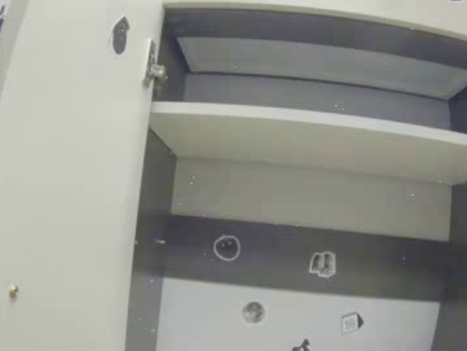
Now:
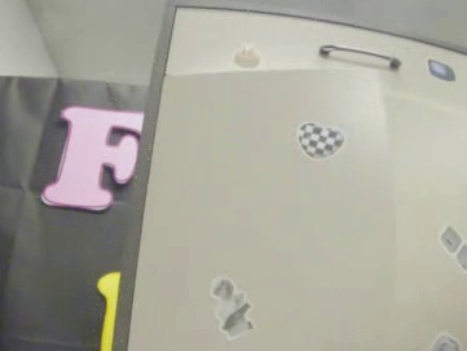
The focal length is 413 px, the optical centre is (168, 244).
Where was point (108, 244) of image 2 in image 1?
hidden
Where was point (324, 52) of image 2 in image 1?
out of view
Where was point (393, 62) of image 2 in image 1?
out of view
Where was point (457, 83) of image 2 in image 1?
[463, 3]
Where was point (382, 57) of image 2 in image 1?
out of view
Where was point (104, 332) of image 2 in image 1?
hidden
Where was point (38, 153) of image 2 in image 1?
hidden
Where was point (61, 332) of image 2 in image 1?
hidden
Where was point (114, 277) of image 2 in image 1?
hidden
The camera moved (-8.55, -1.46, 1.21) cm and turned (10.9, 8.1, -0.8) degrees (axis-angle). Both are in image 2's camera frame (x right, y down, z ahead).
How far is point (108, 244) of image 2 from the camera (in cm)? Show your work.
In image 1: hidden, so can't triangulate
Depth by eye ≈ 95.9 cm
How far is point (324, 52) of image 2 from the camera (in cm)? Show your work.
In image 1: out of view, so can't triangulate
Depth by eye ≈ 47.2 cm
